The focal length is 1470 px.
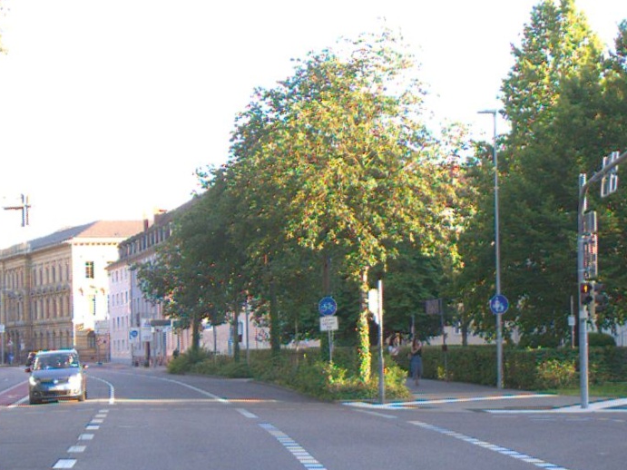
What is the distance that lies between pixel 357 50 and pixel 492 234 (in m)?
11.4

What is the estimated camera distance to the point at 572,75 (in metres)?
48.8

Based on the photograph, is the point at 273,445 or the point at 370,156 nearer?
the point at 273,445

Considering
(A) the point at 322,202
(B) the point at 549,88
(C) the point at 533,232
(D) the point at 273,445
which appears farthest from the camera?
(B) the point at 549,88

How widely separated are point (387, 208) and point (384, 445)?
64.8ft

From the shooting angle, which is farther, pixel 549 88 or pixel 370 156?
pixel 549 88

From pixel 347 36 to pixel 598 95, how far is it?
352 inches

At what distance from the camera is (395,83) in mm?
44280

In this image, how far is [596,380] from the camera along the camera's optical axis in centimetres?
4546

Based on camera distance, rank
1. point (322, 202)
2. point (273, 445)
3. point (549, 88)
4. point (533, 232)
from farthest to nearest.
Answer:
point (549, 88) → point (533, 232) → point (322, 202) → point (273, 445)

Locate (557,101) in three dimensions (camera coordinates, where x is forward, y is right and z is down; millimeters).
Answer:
(49949, 8118, -4211)

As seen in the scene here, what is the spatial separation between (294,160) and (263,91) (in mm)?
8396

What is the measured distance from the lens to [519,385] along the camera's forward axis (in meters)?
48.2

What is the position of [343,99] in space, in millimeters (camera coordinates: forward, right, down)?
(43528, 855, -3789)

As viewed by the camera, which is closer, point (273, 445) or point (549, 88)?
point (273, 445)

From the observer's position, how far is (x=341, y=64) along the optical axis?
43.7 m

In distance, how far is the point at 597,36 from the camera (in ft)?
184

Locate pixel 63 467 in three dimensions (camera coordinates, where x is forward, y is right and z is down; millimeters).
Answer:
(19319, -3352, 2967)

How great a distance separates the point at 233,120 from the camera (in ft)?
173

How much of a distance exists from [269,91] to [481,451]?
3120 cm

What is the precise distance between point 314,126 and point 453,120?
3946 mm

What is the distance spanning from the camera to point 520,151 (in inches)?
1939

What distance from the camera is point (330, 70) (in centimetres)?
4404
